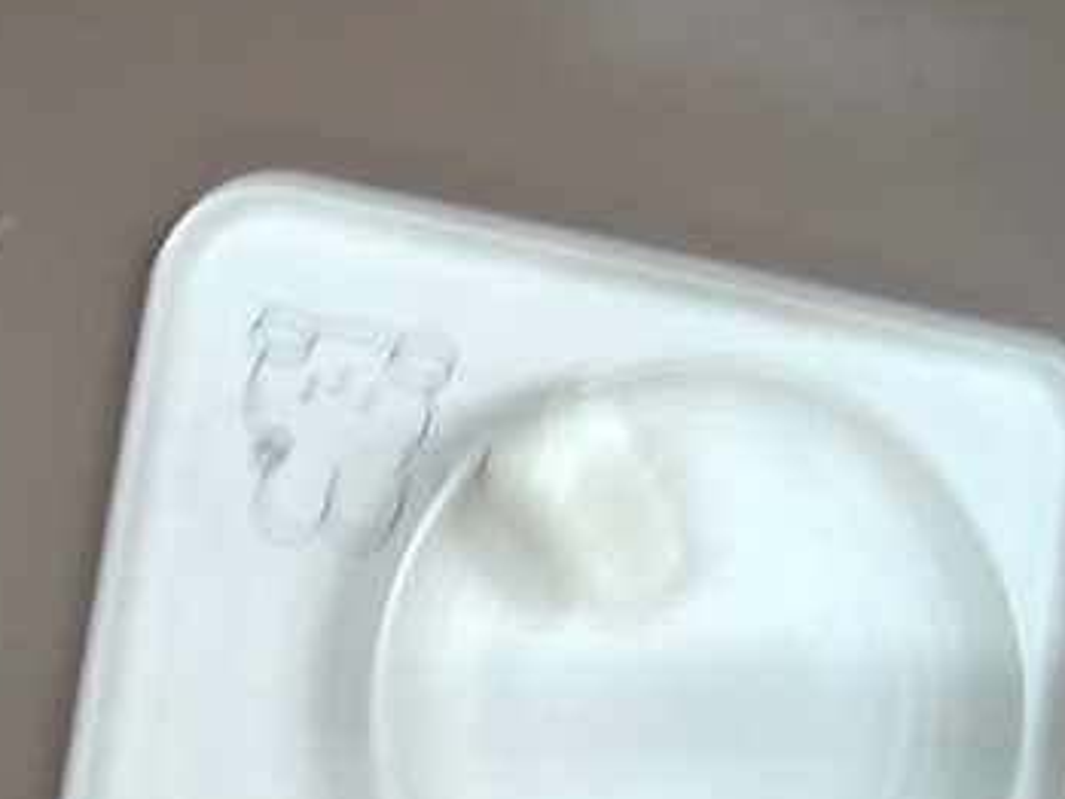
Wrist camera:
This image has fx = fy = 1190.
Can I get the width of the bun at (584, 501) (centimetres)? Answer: Best guess: 3.8 cm.
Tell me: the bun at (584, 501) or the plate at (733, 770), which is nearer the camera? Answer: the bun
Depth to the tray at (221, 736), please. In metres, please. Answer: Approximately 0.332 m.
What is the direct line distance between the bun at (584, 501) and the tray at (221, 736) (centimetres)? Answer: Roughly 12.0 cm in a straight line.
